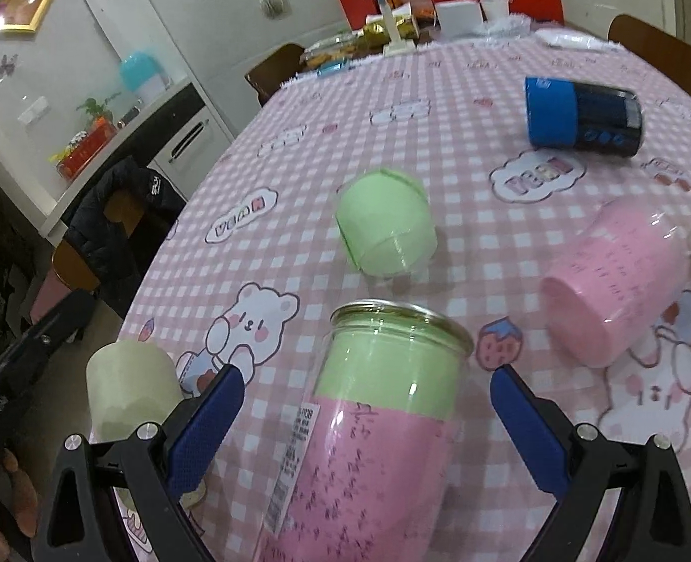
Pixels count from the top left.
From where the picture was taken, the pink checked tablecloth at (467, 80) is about thirty-five centimetres away.
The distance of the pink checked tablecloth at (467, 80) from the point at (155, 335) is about fifty centimetres.
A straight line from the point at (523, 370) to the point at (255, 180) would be thirty-five centimetres long.
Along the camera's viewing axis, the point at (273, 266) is twenty-six centimetres out.
